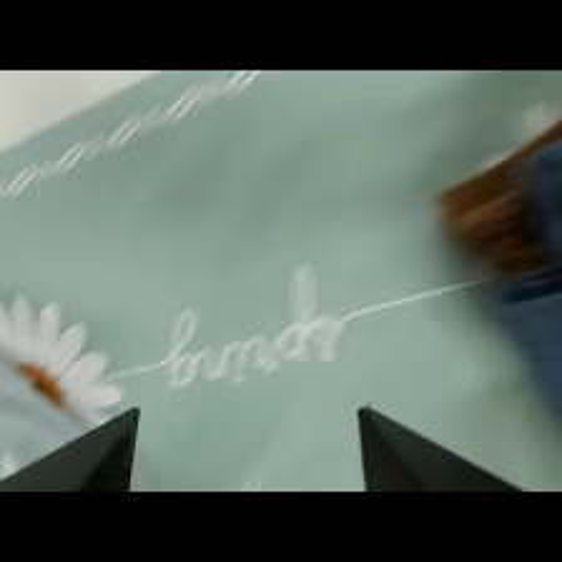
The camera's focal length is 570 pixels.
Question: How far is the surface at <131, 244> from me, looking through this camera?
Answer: Close to 29.4 centimetres.

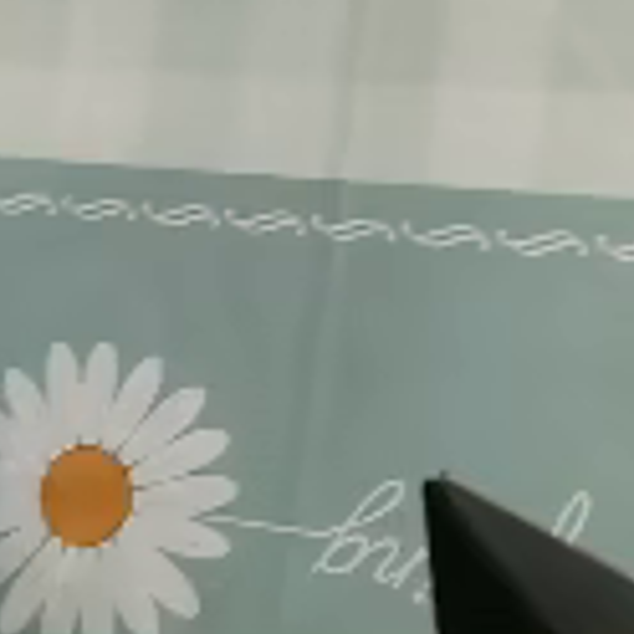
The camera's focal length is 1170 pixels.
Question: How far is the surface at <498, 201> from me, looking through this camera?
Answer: Close to 44.7 centimetres.

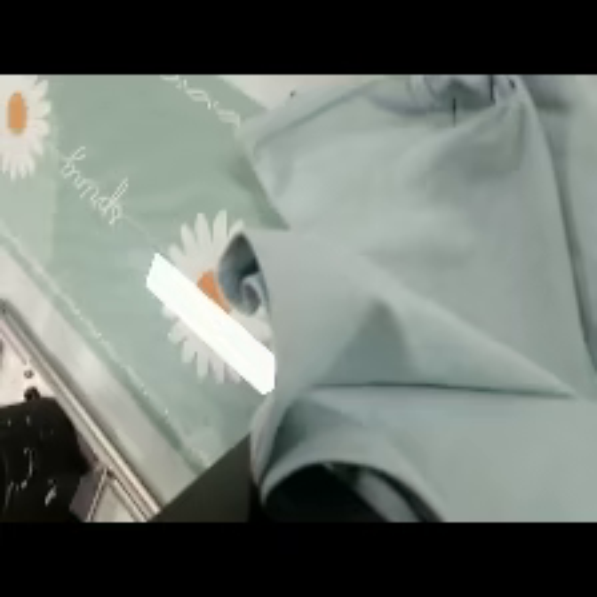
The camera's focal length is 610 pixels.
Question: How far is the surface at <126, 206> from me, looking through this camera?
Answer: Close to 51.4 centimetres.

